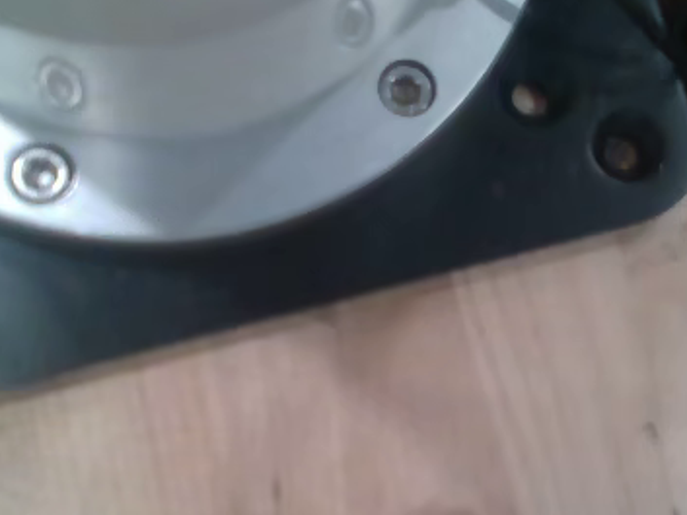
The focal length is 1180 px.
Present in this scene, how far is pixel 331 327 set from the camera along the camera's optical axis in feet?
0.605

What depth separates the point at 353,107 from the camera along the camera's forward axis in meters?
0.147

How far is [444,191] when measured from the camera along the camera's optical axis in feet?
0.584

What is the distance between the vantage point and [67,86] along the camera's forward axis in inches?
4.61

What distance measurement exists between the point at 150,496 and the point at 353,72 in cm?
7.8

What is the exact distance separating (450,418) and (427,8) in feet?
0.236

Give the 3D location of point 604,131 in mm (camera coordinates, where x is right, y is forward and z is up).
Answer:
(42, 188, 20)

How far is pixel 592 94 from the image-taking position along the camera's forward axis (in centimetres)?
18.8

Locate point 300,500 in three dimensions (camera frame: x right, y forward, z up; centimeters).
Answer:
(-0.6, 18.0, -3.7)

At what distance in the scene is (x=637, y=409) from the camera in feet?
0.603

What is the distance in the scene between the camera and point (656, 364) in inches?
7.28

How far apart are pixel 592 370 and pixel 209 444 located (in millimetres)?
60

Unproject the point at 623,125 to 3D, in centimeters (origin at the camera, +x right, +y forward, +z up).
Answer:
(4.5, 18.9, 2.1)

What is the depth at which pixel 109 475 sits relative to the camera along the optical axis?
0.589 ft

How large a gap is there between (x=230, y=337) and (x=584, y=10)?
0.075m

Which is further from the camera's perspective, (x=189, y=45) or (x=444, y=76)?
(x=444, y=76)

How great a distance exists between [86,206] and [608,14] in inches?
3.47

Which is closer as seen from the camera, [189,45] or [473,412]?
[189,45]

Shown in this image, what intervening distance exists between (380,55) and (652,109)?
0.071m

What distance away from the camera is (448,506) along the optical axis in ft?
0.592

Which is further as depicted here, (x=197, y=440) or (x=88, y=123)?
(x=197, y=440)
